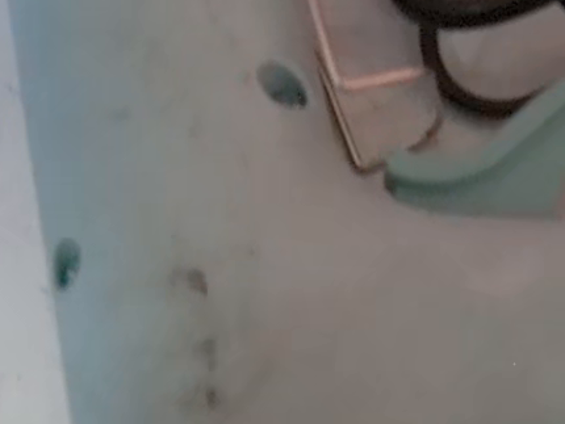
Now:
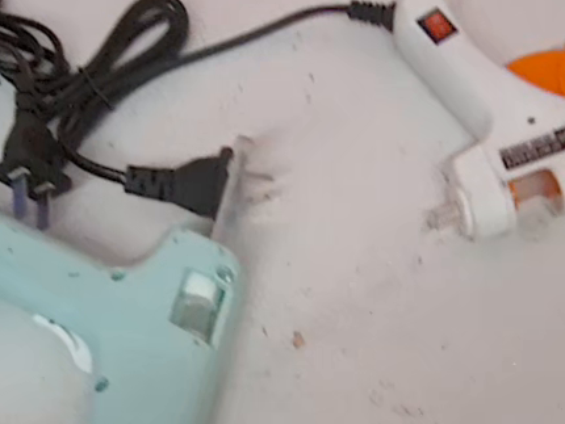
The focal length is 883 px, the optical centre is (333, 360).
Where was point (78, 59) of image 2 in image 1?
out of view
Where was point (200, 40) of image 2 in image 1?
out of view
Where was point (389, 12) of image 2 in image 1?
out of view
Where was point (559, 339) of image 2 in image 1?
out of view
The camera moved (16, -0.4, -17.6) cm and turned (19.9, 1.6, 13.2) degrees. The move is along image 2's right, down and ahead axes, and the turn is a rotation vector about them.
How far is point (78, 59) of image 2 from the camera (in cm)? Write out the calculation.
In image 1: out of view, so can't triangulate
Depth ≈ 39.4 cm
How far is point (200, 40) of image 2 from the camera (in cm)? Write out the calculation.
In image 1: out of view, so can't triangulate
Depth ≈ 39.0 cm
